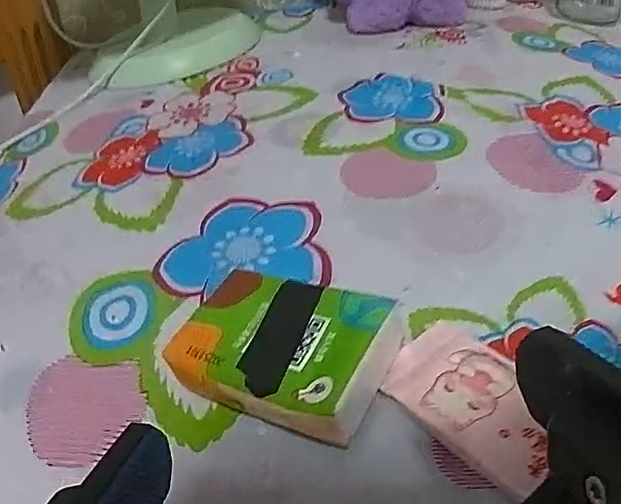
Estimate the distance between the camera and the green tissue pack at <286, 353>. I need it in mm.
182 millimetres
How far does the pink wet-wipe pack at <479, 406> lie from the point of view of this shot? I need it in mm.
174 millimetres
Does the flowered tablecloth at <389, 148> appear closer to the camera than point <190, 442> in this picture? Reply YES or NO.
NO
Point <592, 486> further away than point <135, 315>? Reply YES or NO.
NO
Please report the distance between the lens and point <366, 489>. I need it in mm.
168 millimetres
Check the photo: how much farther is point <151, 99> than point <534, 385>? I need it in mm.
333 millimetres
